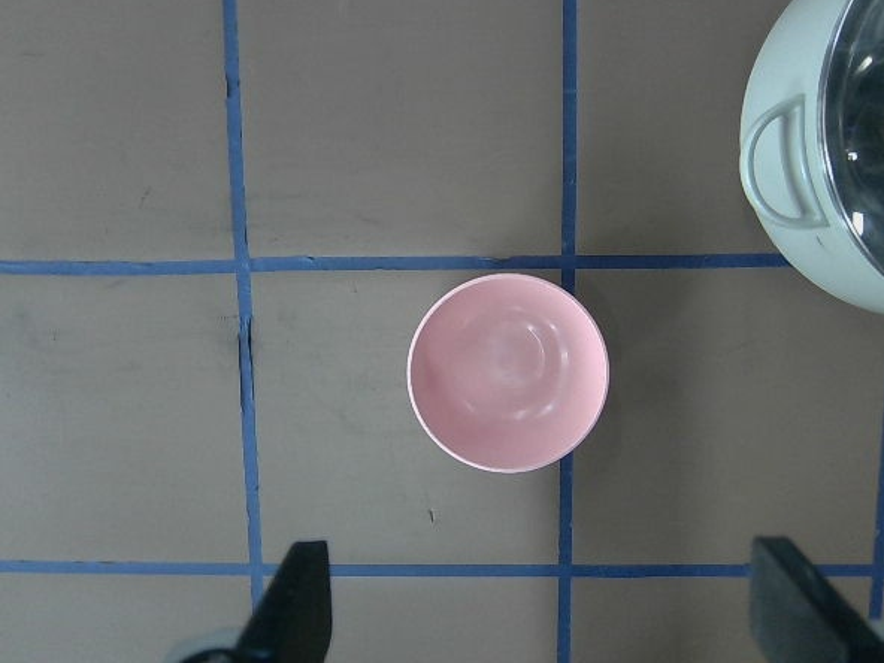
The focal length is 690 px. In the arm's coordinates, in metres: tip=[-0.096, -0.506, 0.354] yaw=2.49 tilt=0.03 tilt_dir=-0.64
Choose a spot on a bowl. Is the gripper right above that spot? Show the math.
Bowl: at (509, 371)
Spot straight below the gripper: (513, 335)
Gap right in the image ≈ -0.004 m
Gap up in the image ≈ -0.027 m
Image right, in the arm's axes = (cos(yaw), sin(yaw)) = (cos(2.49), sin(2.49)) = (-0.795, 0.606)
Image up, in the arm's axes = (-sin(yaw), cos(yaw)) = (-0.606, -0.795)
Move = gap right × image right + gap up × image up = -0.004 × (-0.795, 0.606) + (-0.027) × (-0.606, -0.795) = (0.020, 0.019) m
Target = tip + move = (-0.096, -0.506) + (0.020, 0.019) = (-0.076, -0.487) m
Length of the move = √(0.020² + 0.019²) = 0.028 m
Lined up (within 0.02 m)? 0.028 ≥ 0.02, so no
